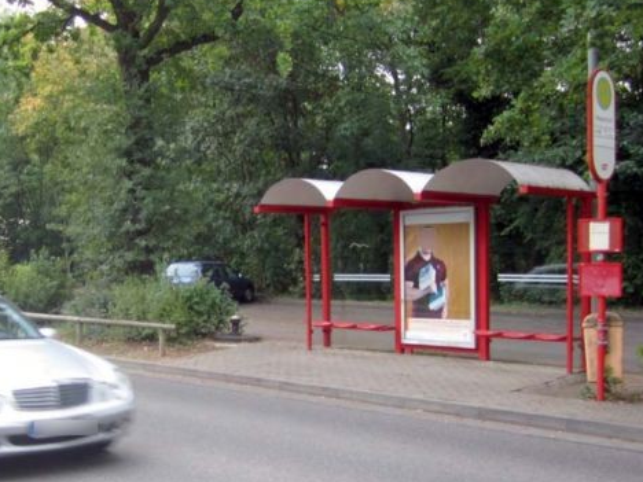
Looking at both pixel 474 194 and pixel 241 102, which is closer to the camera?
pixel 474 194

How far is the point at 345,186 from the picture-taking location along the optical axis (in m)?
15.1

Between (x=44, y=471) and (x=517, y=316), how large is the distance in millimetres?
18652

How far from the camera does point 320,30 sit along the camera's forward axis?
22.0 metres

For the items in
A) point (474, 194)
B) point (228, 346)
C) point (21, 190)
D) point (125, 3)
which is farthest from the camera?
point (21, 190)

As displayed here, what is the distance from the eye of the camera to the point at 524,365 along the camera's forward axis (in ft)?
45.6

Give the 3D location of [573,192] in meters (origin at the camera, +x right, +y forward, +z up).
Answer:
(3.63, 13.65, 0.68)

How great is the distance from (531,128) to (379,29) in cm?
926

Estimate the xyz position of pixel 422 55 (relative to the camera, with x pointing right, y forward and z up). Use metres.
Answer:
(2.95, 27.83, 5.47)

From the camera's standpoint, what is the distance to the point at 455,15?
1649 centimetres

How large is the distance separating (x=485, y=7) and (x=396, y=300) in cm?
513

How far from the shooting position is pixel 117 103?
19.6 metres

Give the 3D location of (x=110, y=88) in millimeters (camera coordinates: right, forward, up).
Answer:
(-4583, 19696, 3314)

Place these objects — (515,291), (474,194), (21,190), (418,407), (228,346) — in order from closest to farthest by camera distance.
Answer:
(418,407)
(474,194)
(228,346)
(515,291)
(21,190)

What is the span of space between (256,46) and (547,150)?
8.69 meters

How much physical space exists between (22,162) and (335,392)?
33263 millimetres

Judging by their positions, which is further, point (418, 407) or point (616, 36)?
point (616, 36)

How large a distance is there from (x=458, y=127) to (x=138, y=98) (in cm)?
1359

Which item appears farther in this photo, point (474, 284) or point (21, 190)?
point (21, 190)

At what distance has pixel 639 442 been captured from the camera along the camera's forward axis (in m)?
9.20

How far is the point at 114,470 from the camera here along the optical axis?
7.49m

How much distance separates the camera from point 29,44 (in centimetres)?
2182

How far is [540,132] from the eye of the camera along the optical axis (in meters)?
17.3
